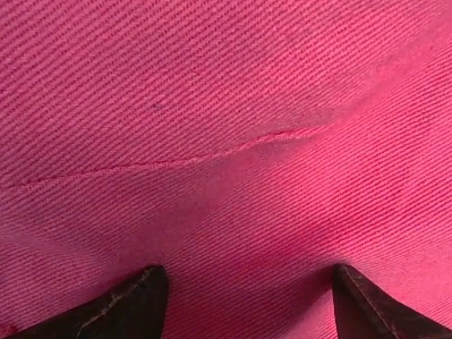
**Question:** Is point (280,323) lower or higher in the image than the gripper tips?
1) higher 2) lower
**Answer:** 2

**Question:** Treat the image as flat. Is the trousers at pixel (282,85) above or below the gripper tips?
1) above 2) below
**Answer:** 1

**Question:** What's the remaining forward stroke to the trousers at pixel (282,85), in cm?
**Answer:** 1.1 cm

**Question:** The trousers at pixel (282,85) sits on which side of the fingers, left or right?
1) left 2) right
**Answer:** 2

